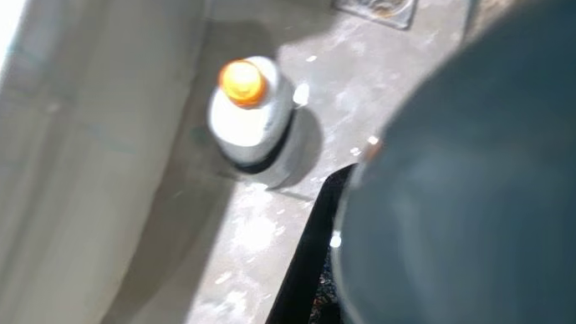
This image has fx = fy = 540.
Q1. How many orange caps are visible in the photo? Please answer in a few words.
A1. One orange cap

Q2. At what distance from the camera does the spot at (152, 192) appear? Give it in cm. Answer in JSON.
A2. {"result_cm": 66.8}

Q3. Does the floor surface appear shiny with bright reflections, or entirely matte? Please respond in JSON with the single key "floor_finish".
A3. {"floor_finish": "shiny with bright reflections"}

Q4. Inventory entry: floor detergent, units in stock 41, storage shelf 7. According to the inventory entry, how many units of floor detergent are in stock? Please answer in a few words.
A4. 41 units

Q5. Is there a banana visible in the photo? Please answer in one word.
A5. No

